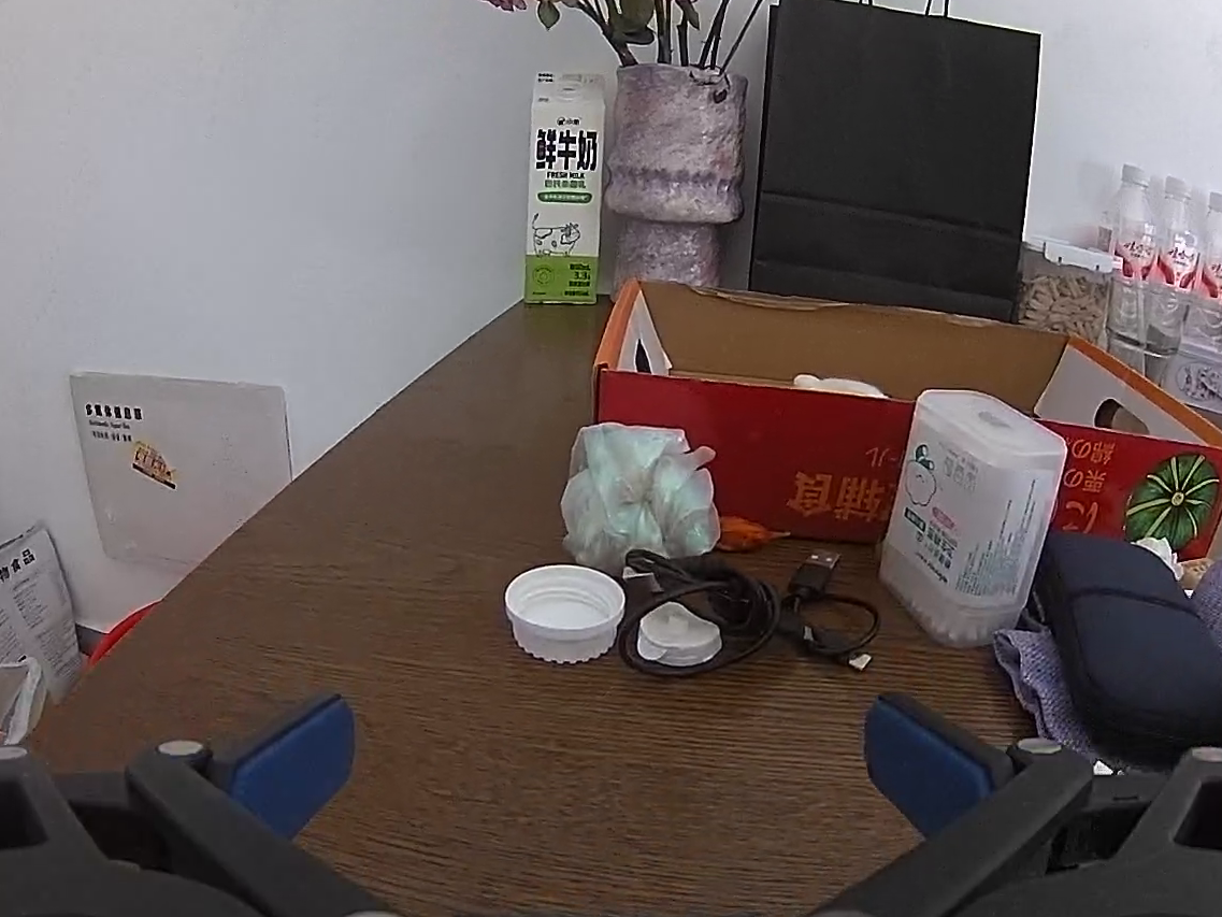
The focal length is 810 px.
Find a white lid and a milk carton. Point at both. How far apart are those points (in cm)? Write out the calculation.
White lid: pixel (564, 613), depth ≈ 27.7 cm
Milk carton: pixel (566, 218), depth ≈ 75.3 cm
Offset across the image ≈ 31.6 cm
Depth offset = 75.3 − 27.7 = 47.6 cm
Straight-line distance = √(offset across the image² + depth offset²) = √(31.6² + 47.6²) = 57.1 cm
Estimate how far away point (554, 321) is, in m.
0.72
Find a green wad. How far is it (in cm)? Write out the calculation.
Position in the image: (642, 500)
Edge pixels: (561, 502), (714, 488)
Apparent size = √((714 − 561)² + (502 − 488)²) = 154 px
True size ≈ 5.8 cm
Depth = focal length × true size / apparent size = 810 × 5.8 / 154 = 30.5 cm
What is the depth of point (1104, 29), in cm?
63.9
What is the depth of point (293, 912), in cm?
6.1
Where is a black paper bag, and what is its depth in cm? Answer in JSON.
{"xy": [897, 154], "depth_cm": 66.2}
